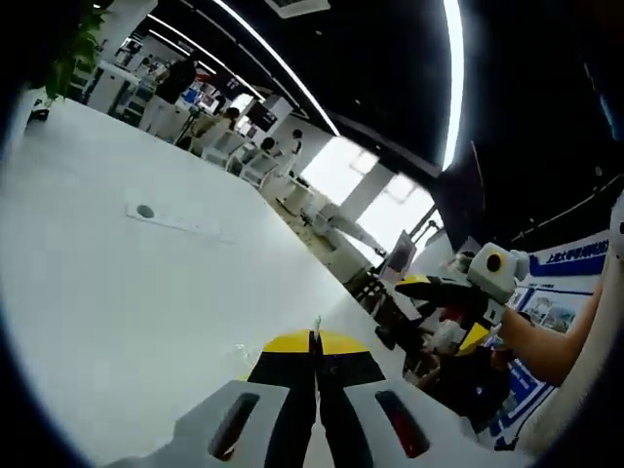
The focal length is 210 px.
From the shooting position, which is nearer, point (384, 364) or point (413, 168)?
point (384, 364)

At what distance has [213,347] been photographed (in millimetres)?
220

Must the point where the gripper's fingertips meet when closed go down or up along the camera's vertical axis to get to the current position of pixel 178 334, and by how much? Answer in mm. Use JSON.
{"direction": "down", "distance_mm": 77}

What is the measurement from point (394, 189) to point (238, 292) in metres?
5.144

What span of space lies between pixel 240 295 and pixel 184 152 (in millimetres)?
776

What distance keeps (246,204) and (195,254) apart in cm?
49.4

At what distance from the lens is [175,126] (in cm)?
207.7

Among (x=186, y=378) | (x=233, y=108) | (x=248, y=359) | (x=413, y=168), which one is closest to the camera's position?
(x=186, y=378)

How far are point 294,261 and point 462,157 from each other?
0.818 metres

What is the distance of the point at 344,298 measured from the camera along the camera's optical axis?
2.377 feet

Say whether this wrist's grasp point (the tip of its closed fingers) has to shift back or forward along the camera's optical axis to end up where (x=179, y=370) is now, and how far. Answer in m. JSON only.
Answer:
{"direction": "forward", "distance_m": 0.032}

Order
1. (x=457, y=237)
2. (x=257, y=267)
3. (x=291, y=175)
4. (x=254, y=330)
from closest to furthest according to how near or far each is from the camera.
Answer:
(x=254, y=330) → (x=257, y=267) → (x=457, y=237) → (x=291, y=175)

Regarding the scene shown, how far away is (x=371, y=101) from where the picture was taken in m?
3.199

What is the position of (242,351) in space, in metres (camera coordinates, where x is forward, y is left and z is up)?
(0.251, 0.107, -0.170)

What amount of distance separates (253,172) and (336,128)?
3486 millimetres

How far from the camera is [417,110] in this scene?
254.2cm

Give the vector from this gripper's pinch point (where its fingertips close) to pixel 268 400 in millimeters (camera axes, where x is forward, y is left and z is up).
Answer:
(-78, 12, 0)

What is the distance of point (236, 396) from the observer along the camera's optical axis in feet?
0.151

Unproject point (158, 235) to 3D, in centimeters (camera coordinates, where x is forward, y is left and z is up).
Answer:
(29.9, 29.0, -0.2)

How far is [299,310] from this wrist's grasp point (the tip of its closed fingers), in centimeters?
35.9

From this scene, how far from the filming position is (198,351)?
0.649ft

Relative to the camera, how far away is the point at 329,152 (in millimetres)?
5554

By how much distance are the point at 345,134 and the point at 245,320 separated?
598.4cm

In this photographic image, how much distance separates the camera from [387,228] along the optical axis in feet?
15.748

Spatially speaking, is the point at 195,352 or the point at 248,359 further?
the point at 248,359

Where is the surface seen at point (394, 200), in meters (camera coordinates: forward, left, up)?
(4.830, -1.953, 0.840)

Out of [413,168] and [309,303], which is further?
[413,168]
